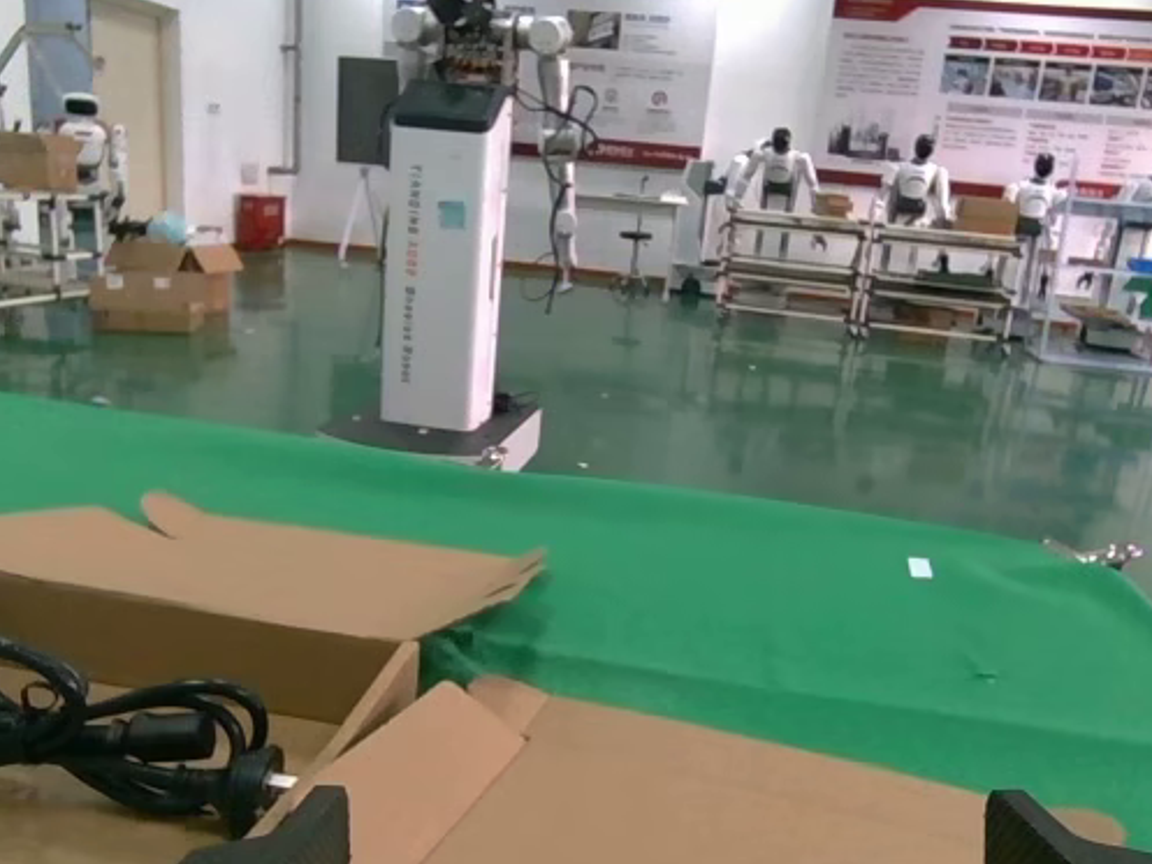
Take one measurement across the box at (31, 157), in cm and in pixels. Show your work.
Real size ≈ 28.7 cm
Edge pixels: (30, 191), (33, 133)
Size in pixels = √((33 - 30)² + (191 - 133)²) = 58 px
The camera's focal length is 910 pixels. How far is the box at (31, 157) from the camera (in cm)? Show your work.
Distance = focal length · real size / size in pixels = 910 · 28.7 / 58 = 450.3 cm
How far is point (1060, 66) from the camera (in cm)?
602.6
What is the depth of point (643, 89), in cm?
643.6
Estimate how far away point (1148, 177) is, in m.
6.08
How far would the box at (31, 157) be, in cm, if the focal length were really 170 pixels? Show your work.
Distance = focal length · real size / size in pixels = 170 · 28.7 / 58 = 84.1 cm
